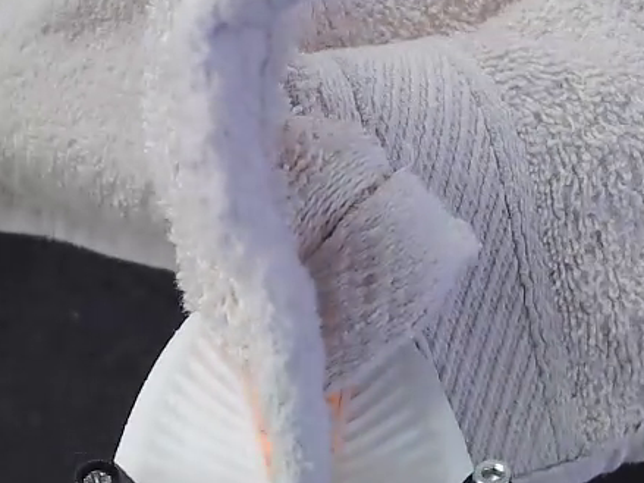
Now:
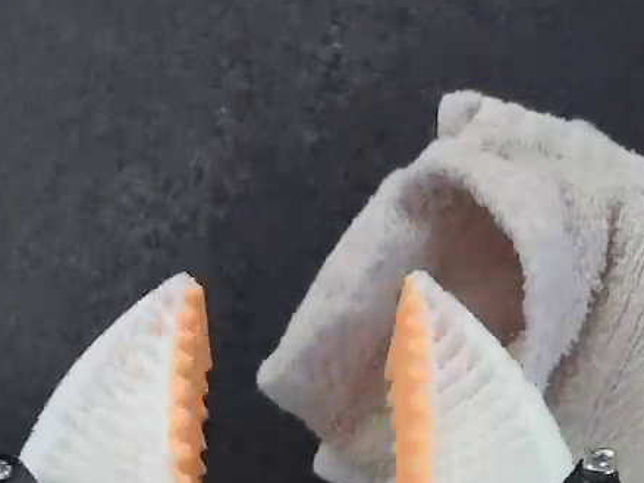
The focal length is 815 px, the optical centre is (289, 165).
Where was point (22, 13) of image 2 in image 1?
out of view
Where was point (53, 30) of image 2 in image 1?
out of view
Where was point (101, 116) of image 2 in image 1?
out of view
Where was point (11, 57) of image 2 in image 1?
out of view
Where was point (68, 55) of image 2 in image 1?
out of view
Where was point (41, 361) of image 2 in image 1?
out of view
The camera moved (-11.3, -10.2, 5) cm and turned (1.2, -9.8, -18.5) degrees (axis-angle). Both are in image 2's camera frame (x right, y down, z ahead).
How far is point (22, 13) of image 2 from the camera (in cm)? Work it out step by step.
In image 1: out of view, so can't triangulate
Estimated depth ≈ 33.7 cm
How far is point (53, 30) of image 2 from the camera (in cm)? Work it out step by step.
In image 1: out of view, so can't triangulate
Estimated depth ≈ 32.5 cm
